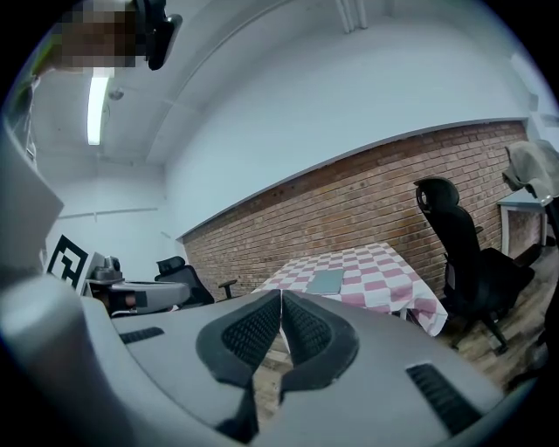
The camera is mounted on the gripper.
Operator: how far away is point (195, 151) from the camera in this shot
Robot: ~156.4 cm
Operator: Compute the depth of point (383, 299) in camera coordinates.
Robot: ~36.2 cm
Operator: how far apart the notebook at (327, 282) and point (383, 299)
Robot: ~25.4 cm
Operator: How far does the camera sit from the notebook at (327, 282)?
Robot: ~57.0 cm
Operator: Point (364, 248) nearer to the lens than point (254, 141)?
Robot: Yes
